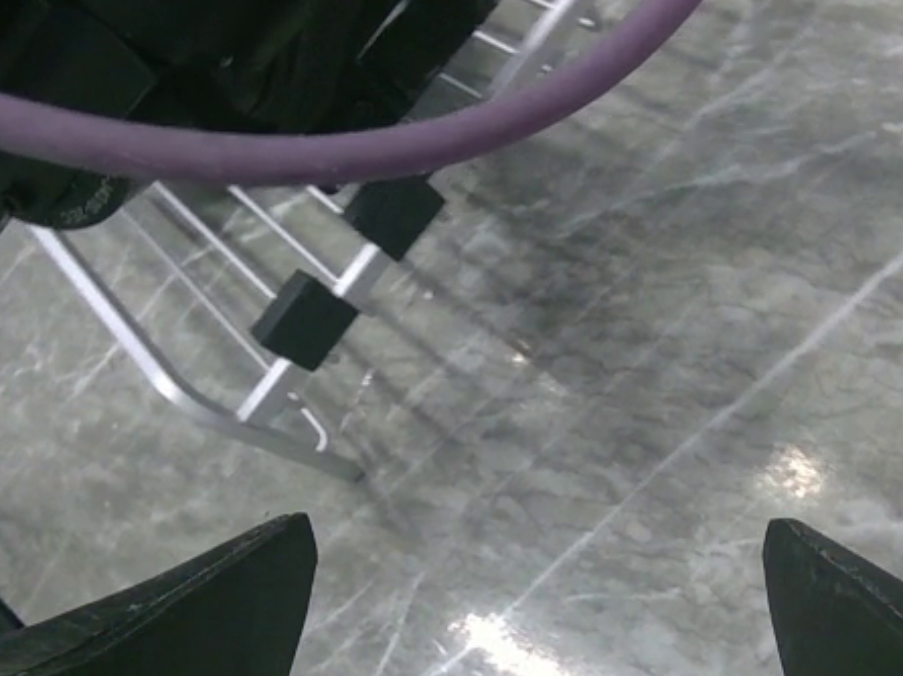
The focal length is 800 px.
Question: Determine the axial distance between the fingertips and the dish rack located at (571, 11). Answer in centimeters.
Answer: 22.1cm from the fingertips.

